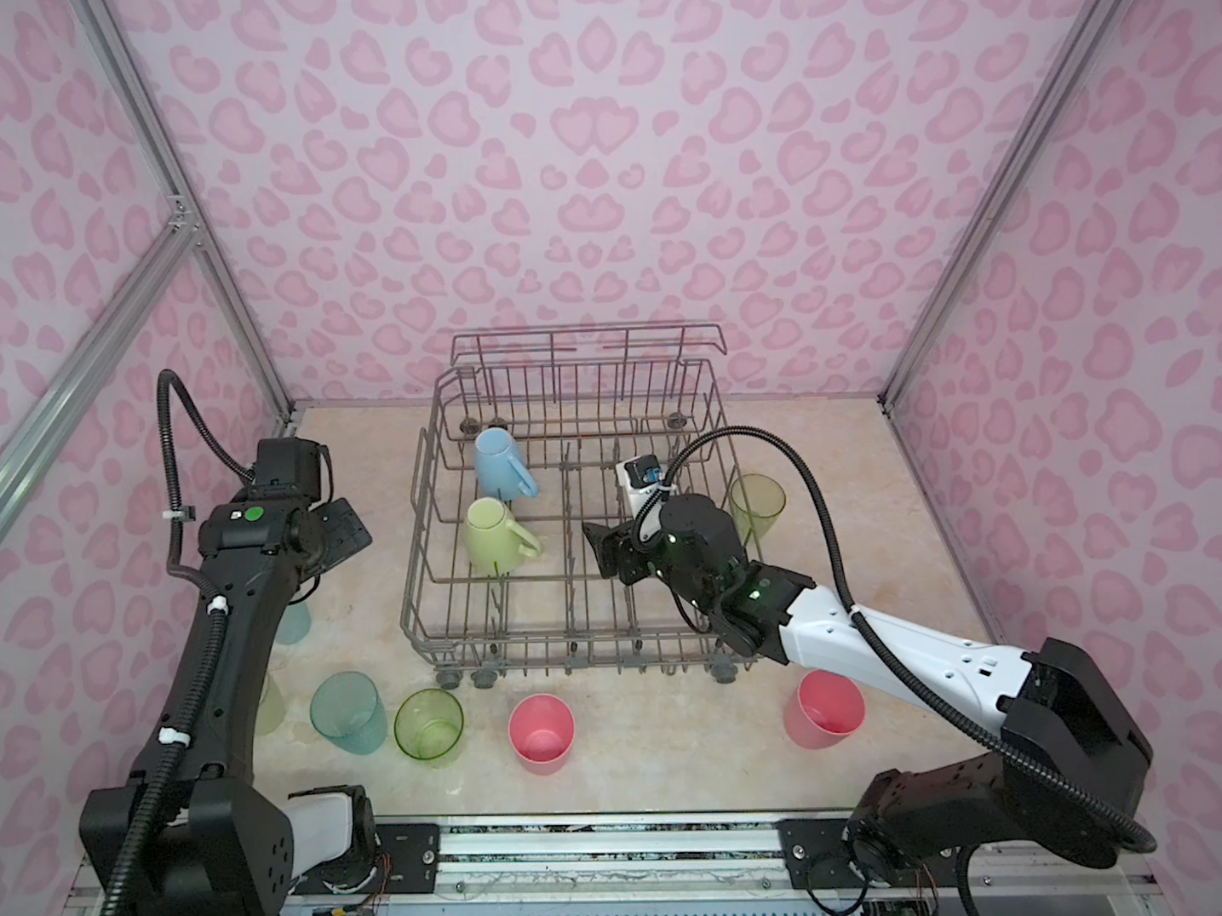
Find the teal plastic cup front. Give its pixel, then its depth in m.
(349, 712), 0.777 m
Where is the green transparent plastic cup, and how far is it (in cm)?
(429, 723), 84.5 cm
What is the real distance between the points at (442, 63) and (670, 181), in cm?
35.5
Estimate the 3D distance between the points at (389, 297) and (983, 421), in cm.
99.6
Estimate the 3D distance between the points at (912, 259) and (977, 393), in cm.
24.5
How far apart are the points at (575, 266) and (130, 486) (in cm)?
72.4
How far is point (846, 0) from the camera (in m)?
0.781
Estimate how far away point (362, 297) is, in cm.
108.5
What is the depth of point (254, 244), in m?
1.000
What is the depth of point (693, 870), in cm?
74.3
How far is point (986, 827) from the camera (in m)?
0.526
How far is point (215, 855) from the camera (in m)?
0.390
